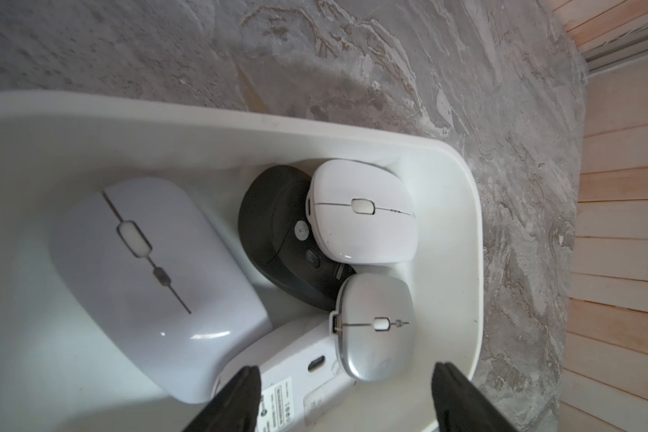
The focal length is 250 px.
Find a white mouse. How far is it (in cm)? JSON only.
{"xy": [359, 205], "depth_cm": 14.1}
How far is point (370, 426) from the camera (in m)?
0.159
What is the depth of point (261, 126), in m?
0.100
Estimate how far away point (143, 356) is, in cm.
10.6
